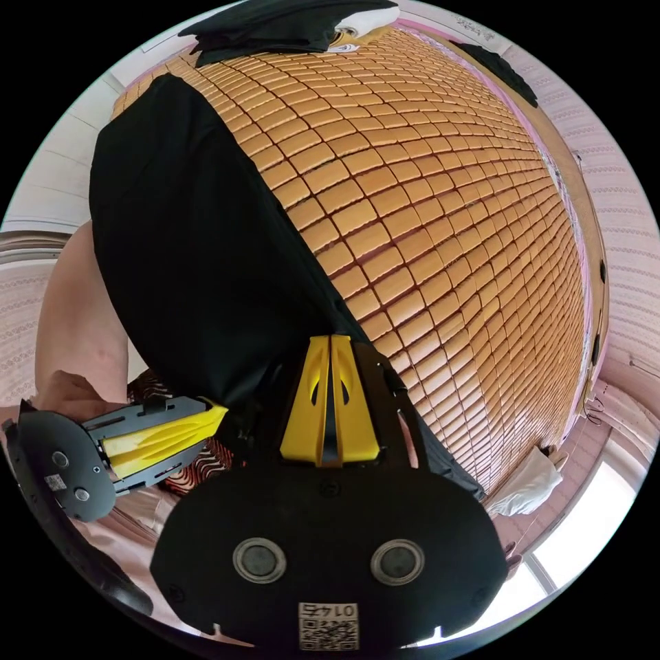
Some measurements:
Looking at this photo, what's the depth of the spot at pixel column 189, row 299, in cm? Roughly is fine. 14 cm
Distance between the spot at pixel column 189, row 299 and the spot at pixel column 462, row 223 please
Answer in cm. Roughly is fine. 30 cm
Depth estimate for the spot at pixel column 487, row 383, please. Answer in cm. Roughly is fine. 22 cm
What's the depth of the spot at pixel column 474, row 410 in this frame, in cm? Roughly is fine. 23 cm
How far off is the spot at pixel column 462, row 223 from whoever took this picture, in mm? 168 mm
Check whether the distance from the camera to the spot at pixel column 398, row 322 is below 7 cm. nope
